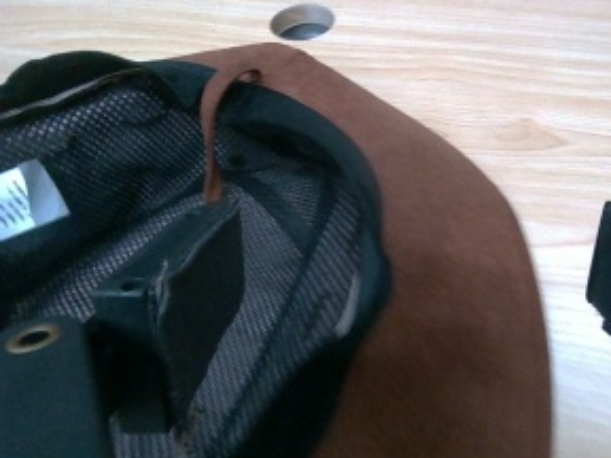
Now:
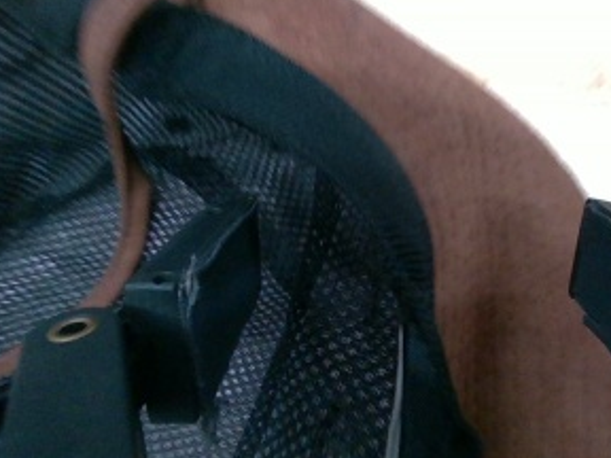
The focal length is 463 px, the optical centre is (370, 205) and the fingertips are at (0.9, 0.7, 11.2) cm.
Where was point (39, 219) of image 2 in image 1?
[142, 221]
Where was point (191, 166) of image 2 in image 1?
[251, 182]
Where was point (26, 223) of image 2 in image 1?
[135, 223]
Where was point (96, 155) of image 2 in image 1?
[183, 181]
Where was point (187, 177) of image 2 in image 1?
[249, 188]
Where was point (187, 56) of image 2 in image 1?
[252, 107]
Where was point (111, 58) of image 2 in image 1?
[216, 106]
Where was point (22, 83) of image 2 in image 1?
[154, 131]
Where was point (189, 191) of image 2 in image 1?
[248, 198]
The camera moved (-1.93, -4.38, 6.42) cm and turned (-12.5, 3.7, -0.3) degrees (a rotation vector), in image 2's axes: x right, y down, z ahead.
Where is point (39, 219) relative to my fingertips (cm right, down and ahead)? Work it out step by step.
Match in image 1: (142, 221)
Lens distortion: small
Without the rotation = (142, 221) rotated by (12.5, -3.7, 0.3) degrees = (99, 116)
Parallax in y = 116 - 219 = -103 px
Pixels from centre = 116 - 205 = -89 px
Depth = (focal length × move down - pixels from centre × move ahead) / parallax = (463 × (-4.38) - (-89) × 6.42) / (-103) = (-2027.94 - (-571.38)) / (-103) = -1456.56 / (-103) = 14.1 cm
Right of the camera ≈ -10.2 cm
Down from the camera ≈ 0.4 cm
Offset = (right, down, depth) - fingertips = (-10.2, 0.4, 14.1) - (0.9, 0.7, 11.2) = (-11.1, -0.3, 2.9) cm
Would closing now pinch that exact spot? no
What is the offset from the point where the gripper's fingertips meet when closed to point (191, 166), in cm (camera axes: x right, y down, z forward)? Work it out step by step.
Match in image 1: (251, 182)
Lens distortion: small
Without the rotation = (251, 182) rotated by (12.5, -3.7, 0.3) degrees = (214, 76)
Parallax in y = 76 - 166 = -90 px
Pixels from centre = 76 - 205 = -129 px
Depth = (focal length × move down - pixels from centre × move ahead) / parallax = (463 × (-4.38) - (-129) × 6.42) / (-90) = (-2027.94 - (-828.18)) / (-90) = -1199.76 / (-90) = 13.3 cm
Right of the camera = (x - centre x) × depth / focal length = (191 - 370) × 13.3 / 463 = -5.1 cm
Down from the camera = (y - centre y) × depth / focal length = (166 - 205) × 13.3 / 463 = -1.1 cm
Offset = (right, down, depth) - fingertips = (-5.1, -1.1, 13.3) - (0.9, 0.7, 11.2) = (-6.0, -1.8, 2.1) cm
Would closing now pinch that exact spot? no
